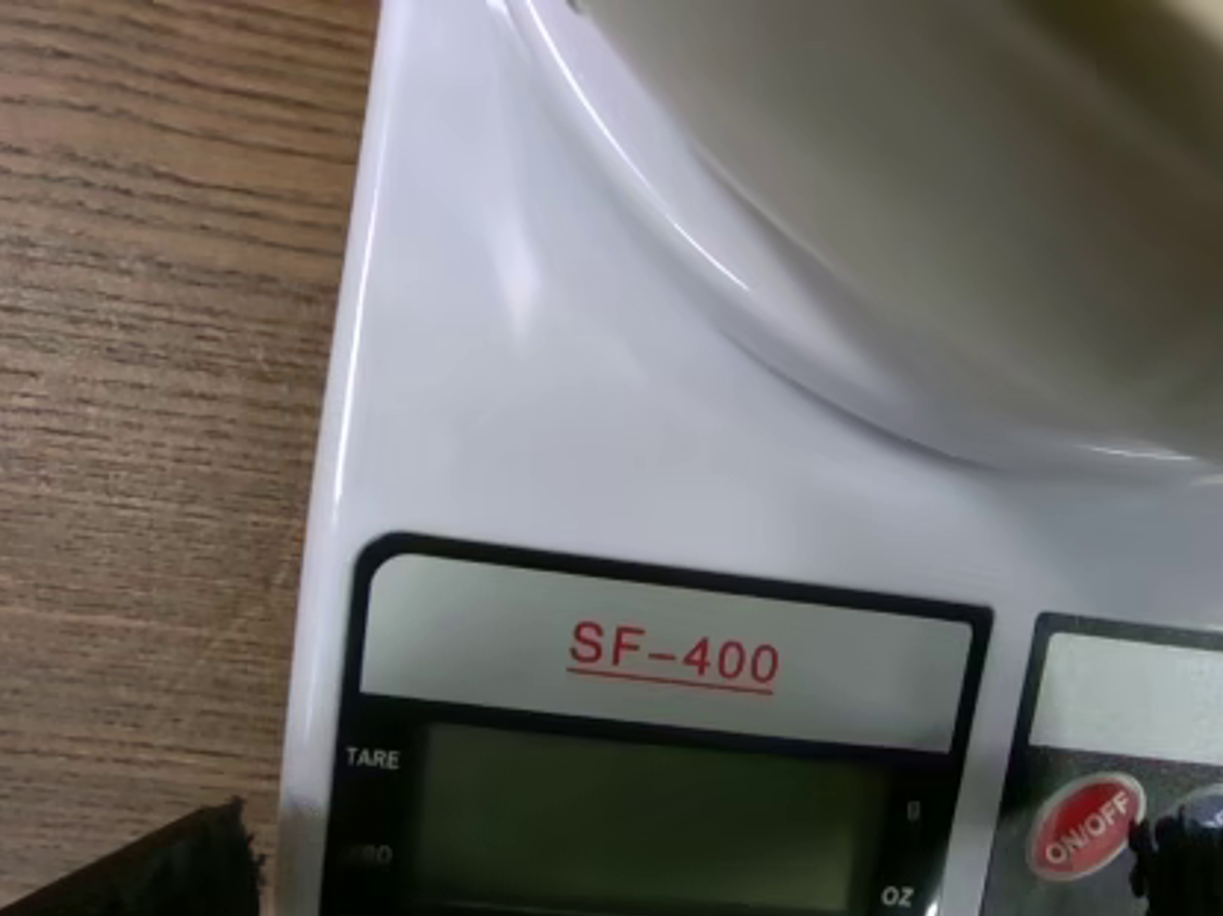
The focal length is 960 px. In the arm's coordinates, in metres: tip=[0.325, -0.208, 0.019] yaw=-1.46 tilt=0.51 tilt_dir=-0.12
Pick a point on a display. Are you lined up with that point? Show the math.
Display: at (579, 826)
Spot straight below the gripper: (701, 844)
Offset right in the picture ≈ -0.014 m
Offset up in the picture ≈ 0.003 m
Picture right, in the arm's axes = (cos(yaw), sin(yaw)) = (cos(-1.46), sin(-1.46)) = (0.111, -0.994)
Picture up, in the arm's axes = (-sin(yaw), cos(yaw)) = (0.994, 0.111)
Move = offset right * picture right + offset up * picture up = -0.014 * (0.111, -0.994) + 0.003 * (0.994, 0.111) = (0.001, 0.014) m
Target = tip + move = (0.325, -0.208) + (0.001, 0.014) = (0.326, -0.194) m
Length of the move = sqrt(0.001^2 + 0.014^2) = 0.014 m
Lined up (within 0.02 m)? 0.014 < 0.02, so yes
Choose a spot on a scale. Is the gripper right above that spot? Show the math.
Scale: at (767, 678)
Spot straight below the gripper: (701, 844)
Offset right in the picture ≈ 0.006 m
Offset up in the picture ≈ 0.018 m
Picture right, in the arm's axes = (cos(yaw), sin(yaw)) = (cos(-1.46), sin(-1.46)) = (0.111, -0.994)
Picture up, in the arm's axes = (-sin(yaw), cos(yaw)) = (0.994, 0.111)
Move = offset right * picture right + offset up * picture up = 0.006 * (0.111, -0.994) + 0.018 * (0.994, 0.111) = (0.019, -0.004) m
Target = tip + move = (0.325, -0.208) + (0.019, -0.004) = (0.344, -0.212) m
Length of the move = sqrt(0.019^2 + (-0.004)^2) = 0.019 m
Lined up (within 0.02 m)? 0.019 < 0.02, so yes
